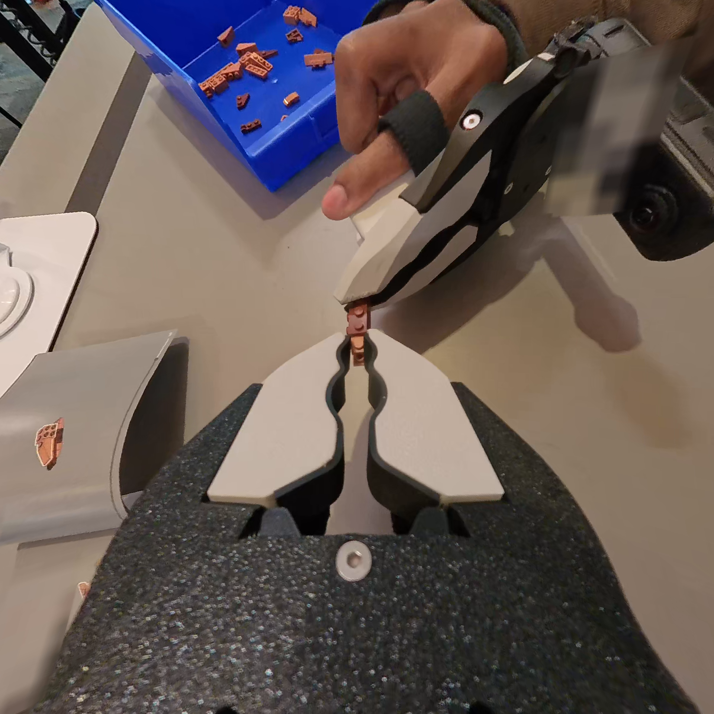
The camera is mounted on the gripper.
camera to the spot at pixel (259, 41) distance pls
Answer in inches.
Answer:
I'd estimate 14.4 in.
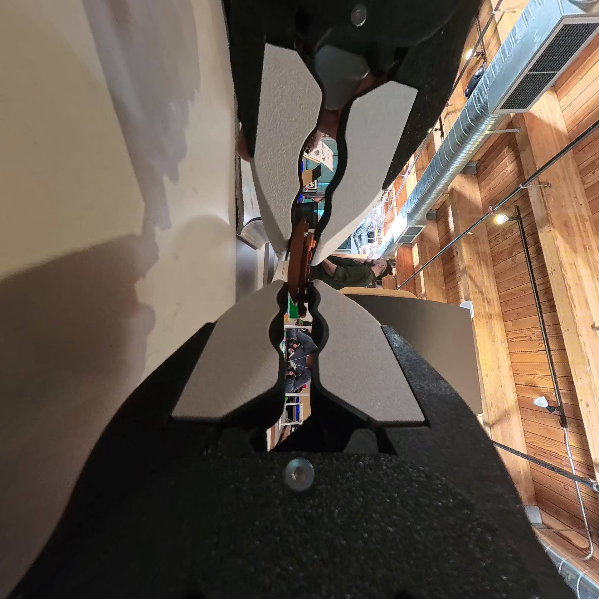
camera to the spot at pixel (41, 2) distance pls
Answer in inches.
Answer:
I'd estimate 3.3 in.
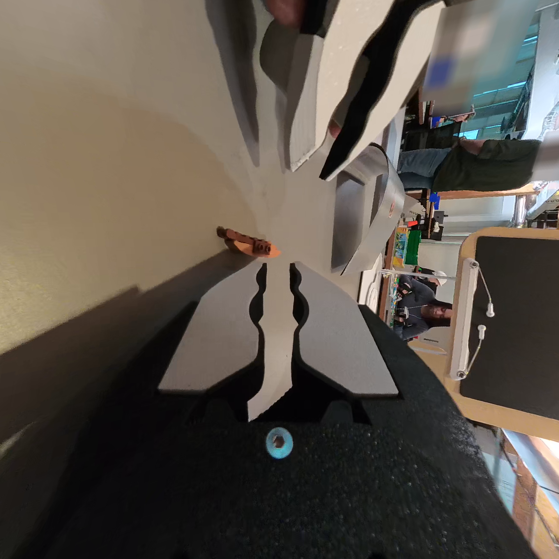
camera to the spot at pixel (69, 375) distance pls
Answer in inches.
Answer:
I'd estimate 3.2 in.
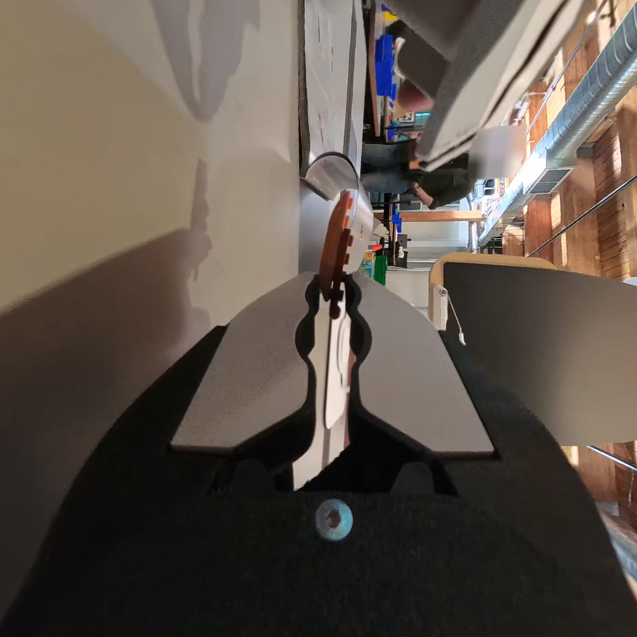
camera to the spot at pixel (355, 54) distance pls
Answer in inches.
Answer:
I'd estimate 21.3 in.
